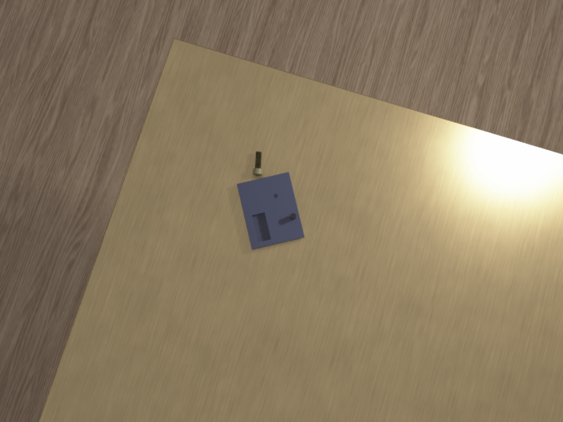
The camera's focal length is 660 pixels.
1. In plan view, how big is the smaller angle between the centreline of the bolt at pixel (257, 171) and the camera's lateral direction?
87 degrees
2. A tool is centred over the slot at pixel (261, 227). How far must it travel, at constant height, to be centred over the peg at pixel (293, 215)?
2 inches
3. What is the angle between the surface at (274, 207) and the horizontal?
0 degrees
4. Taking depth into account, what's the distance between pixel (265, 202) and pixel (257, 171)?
2 inches
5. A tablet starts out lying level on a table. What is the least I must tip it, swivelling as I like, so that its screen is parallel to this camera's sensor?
8 degrees
